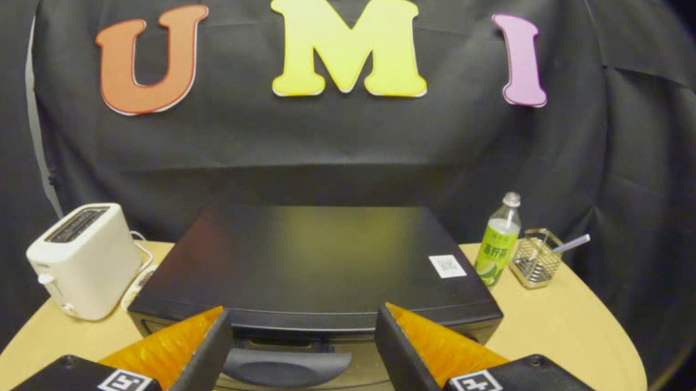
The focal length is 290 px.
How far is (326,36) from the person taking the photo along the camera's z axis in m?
0.555

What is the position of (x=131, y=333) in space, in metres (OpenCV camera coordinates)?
(-0.328, 0.252, 0.311)

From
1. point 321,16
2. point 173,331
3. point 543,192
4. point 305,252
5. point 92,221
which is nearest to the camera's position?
point 173,331

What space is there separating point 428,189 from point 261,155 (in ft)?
1.287

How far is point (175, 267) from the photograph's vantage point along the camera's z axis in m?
0.239

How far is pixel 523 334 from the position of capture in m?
0.354

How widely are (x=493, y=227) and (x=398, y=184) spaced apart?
274mm

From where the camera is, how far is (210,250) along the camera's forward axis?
0.897 ft

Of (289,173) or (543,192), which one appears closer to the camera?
(289,173)

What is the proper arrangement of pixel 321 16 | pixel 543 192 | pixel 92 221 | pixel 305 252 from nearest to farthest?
1. pixel 305 252
2. pixel 92 221
3. pixel 321 16
4. pixel 543 192

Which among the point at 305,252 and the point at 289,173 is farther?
the point at 289,173

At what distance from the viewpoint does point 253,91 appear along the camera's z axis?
0.566m

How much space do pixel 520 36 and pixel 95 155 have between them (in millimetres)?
1188

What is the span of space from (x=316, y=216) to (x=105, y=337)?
0.410 meters

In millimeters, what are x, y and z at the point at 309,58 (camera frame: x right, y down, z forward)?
(-73, -340, 564)

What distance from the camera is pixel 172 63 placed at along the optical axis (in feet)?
1.665

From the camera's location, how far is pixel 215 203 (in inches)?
24.49

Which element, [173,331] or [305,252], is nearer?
[173,331]

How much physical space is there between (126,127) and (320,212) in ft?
1.814

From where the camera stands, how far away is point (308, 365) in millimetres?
165

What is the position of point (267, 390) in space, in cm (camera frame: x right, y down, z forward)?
(-8.1, 25.2, 24.7)

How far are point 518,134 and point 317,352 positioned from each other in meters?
0.753

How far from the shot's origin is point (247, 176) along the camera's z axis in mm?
614
